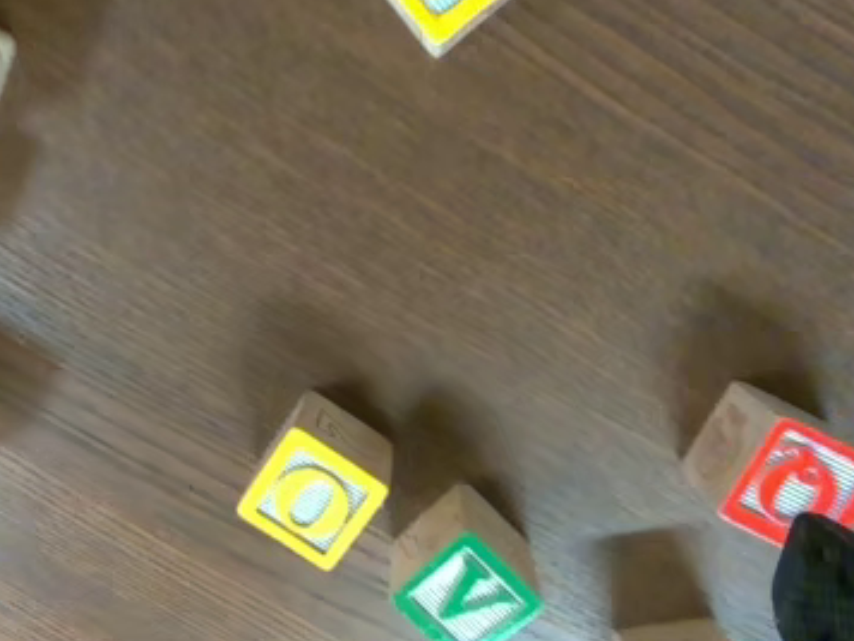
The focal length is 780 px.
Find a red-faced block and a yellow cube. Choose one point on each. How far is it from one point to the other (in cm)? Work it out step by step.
Red-faced block: at (766, 466), depth ≈ 18.9 cm
Yellow cube: at (313, 498), depth ≈ 20.3 cm
Difference in the image plane ≈ 11.1 cm
Depth difference = 20.3 - 18.9 = 1.4 cm
Distance = sqrt(difference in the image plane^2 + depth difference^2) = sqrt(11.1^2 + 1.4^2) = 11.2 cm
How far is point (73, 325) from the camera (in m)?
0.233
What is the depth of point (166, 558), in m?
0.246
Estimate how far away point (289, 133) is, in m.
0.214
